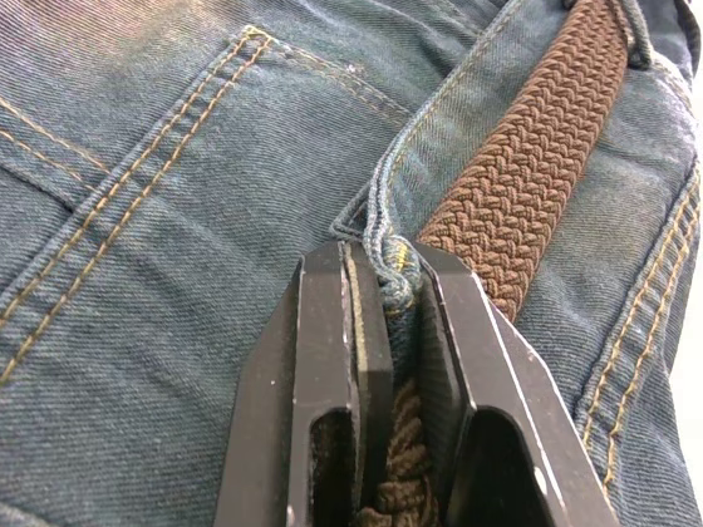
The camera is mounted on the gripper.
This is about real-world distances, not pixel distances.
A straight line from pixel column 3, row 331 to pixel column 594, row 350 would be 0.11 m long.
A straight line from pixel column 649, row 60 to pixel column 399, row 290 would be 0.14 m long.
A straight line from pixel column 250, row 407 to pixel column 511, row 377 would be 0.03 m long.
From where the picture was taken, pixel column 511, row 377 is about 0.06 m away.
Pixel column 649, row 60 sits 0.15 m from the camera.
